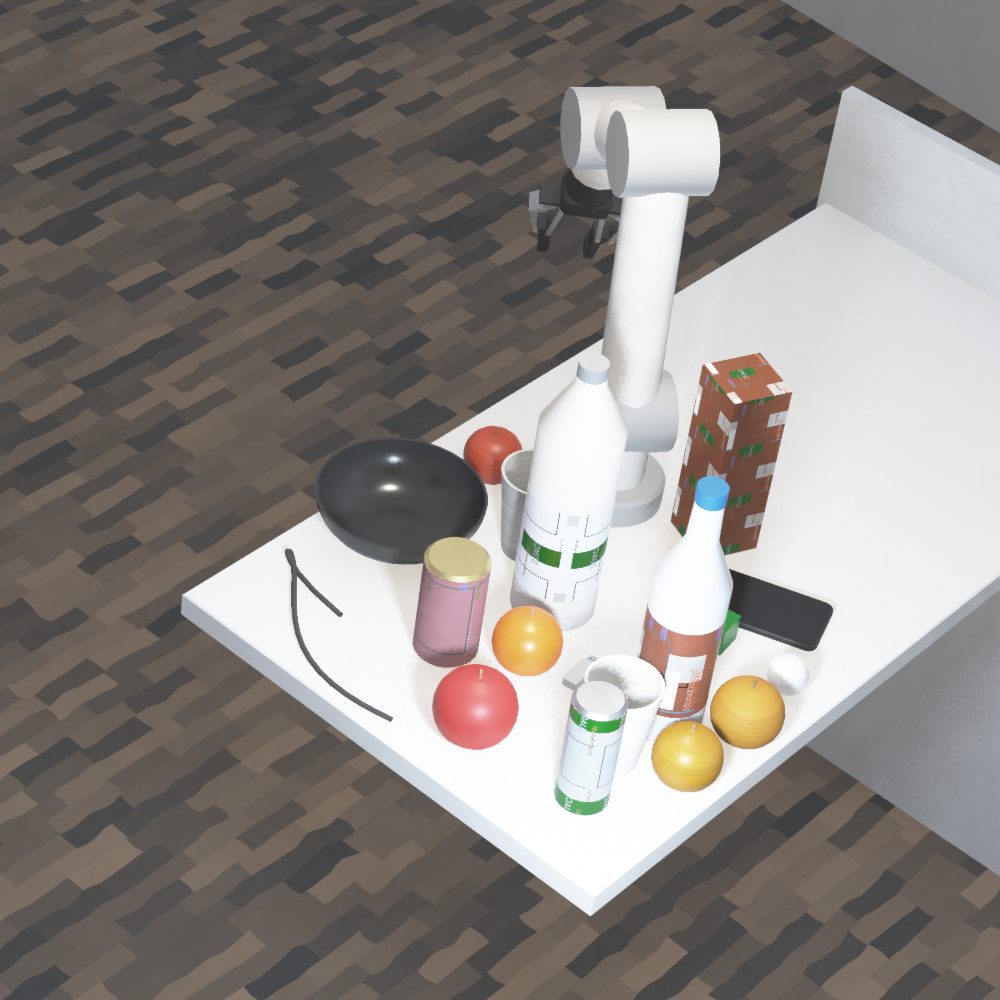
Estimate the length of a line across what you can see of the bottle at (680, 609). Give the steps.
Actual span ≈ 7.4 cm
Edges: (648, 602), (725, 620)
Span in the image = sqrt((725 - 648)^2 + (620 - 602)^2) = 79 px
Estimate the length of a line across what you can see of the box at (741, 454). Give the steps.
Actual span ≈ 9.3 cm
Edges: (687, 443), (775, 461)
Span in the image = sqrt((775 - 687)^2 + (461 - 443)^2) = 90 px
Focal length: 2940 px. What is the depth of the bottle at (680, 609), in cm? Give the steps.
Depth = focal length * actual span / span in the image = 2940 * 7.4 / 79 = 275.4 cm
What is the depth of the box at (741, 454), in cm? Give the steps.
Depth = focal length * actual span / span in the image = 2940 * 9.3 / 90 = 303.8 cm
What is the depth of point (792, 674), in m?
2.917
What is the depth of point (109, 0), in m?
5.368
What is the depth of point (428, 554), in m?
2.860
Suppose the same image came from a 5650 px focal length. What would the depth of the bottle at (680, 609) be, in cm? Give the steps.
Depth = focal length * actual span / span in the image = 5650 * 7.4 / 79 = 529.2 cm
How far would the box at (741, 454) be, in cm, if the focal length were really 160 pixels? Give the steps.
Depth = focal length * actual span / span in the image = 160 * 9.3 / 90 = 16.5 cm
